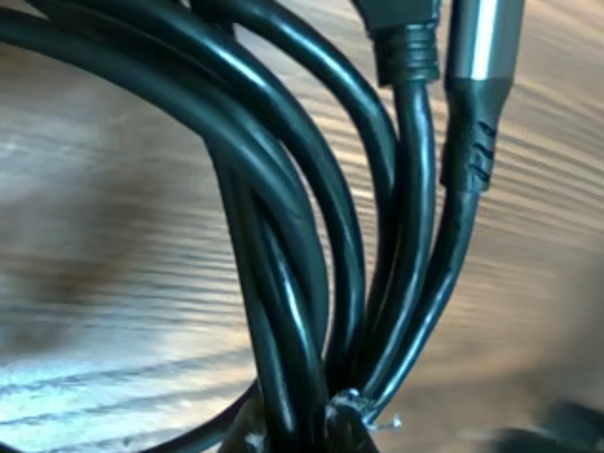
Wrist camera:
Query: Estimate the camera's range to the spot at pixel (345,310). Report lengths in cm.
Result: Approximately 9.8 cm.
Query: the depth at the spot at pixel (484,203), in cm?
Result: Approximately 20.6 cm.
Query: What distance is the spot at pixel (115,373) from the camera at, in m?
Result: Approximately 0.167 m.
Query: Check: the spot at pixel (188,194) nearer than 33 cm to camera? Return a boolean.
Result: True
